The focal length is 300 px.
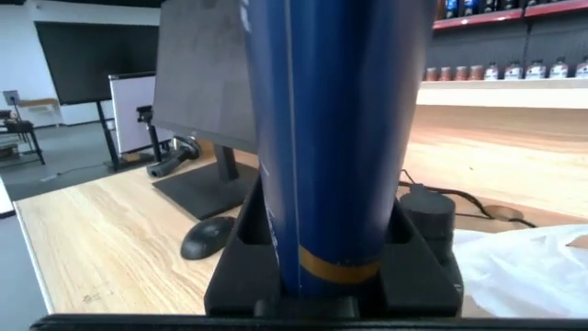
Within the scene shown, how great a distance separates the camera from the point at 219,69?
495 mm

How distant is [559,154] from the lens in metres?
0.385

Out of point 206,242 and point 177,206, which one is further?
point 177,206

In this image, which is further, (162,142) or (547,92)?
(162,142)

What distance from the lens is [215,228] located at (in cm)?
39.9

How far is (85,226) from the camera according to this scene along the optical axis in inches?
18.76

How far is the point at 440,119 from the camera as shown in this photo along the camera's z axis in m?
0.460

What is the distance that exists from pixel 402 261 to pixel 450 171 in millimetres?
458

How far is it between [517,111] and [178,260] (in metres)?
0.483

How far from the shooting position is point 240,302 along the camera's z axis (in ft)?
0.215

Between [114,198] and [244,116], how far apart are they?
0.343 m

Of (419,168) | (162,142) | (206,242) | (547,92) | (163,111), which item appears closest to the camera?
(547,92)

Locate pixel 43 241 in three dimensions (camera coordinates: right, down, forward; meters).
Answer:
(-0.371, 0.108, 0.437)

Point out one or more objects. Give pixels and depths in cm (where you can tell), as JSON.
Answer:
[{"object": "blue pouch", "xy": [332, 138]}, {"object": "white bag", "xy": [524, 270], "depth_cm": 24.6}]

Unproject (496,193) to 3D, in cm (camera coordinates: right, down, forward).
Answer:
(29.9, 3.8, 44.5)

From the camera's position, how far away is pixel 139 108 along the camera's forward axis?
98.9cm

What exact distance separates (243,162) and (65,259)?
0.393 m

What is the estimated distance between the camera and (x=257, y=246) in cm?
8.0
